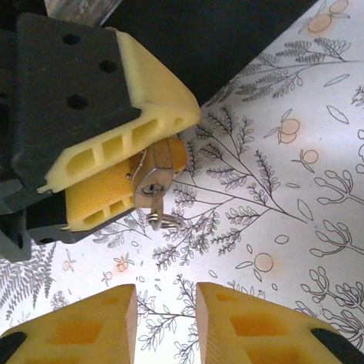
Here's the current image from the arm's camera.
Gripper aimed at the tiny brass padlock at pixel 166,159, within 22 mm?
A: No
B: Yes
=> A
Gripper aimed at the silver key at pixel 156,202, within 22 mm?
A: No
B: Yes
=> B
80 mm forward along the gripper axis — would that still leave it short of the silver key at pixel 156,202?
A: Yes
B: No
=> B
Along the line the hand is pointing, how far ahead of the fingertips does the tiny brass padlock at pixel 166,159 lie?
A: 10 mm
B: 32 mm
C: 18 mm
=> B
